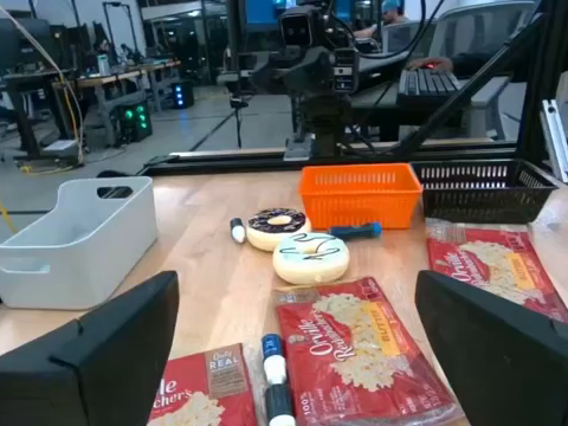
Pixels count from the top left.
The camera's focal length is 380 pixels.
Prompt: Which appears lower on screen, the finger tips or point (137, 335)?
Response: point (137, 335)

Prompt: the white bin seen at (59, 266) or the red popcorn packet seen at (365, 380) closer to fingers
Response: the red popcorn packet

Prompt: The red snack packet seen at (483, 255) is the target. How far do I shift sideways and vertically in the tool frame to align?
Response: right by 0.223 m and down by 0.119 m

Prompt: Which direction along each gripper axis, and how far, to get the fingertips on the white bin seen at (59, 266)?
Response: left by 0.210 m, down by 0.120 m and forward by 0.240 m

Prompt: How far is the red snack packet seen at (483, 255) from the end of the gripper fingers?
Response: ~0.368 m

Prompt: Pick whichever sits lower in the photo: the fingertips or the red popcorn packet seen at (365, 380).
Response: the red popcorn packet seen at (365, 380)

